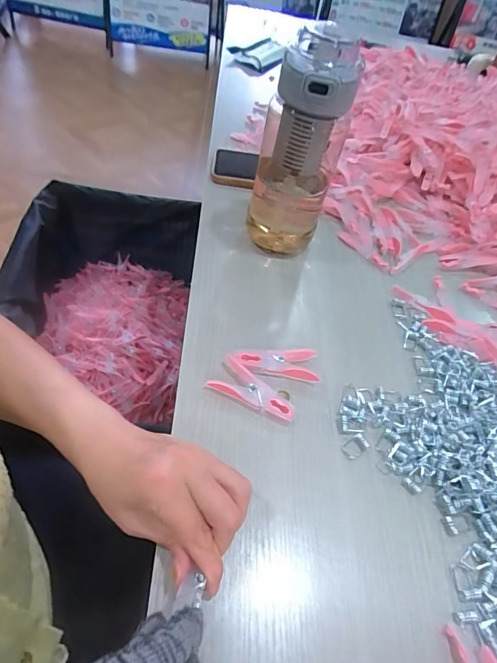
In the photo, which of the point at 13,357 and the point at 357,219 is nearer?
the point at 13,357

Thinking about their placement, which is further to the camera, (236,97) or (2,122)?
(2,122)

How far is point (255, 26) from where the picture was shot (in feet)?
3.726

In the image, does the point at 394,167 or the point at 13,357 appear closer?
the point at 13,357

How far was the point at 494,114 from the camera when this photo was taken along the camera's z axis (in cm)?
65.1

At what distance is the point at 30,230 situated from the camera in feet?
3.129

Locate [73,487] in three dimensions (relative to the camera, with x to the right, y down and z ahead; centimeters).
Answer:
(-22.1, 19.7, 50.7)

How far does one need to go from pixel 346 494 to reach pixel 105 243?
1.078 m

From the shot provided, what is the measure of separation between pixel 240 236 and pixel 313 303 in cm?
12.9

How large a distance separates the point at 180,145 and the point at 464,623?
2164mm

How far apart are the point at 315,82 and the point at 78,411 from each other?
1.099ft

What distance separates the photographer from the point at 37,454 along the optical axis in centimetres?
51.1

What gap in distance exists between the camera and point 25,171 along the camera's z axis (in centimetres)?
174.6

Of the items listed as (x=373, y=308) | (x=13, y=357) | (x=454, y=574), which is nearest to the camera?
(x=454, y=574)

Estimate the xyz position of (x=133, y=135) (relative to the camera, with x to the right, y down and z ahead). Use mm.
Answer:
(-533, -899, 1927)

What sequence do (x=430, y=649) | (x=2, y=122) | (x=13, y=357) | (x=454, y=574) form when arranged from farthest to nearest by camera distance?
(x=2, y=122)
(x=13, y=357)
(x=454, y=574)
(x=430, y=649)

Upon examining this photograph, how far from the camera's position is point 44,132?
79.08 inches

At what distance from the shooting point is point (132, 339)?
936mm

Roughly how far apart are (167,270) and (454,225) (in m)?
0.871

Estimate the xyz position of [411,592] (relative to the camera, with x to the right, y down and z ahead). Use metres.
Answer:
(0.116, 0.187, 0.290)

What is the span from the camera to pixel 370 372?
40.4cm

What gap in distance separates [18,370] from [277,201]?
1.127ft

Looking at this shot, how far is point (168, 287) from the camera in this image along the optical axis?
1203 millimetres
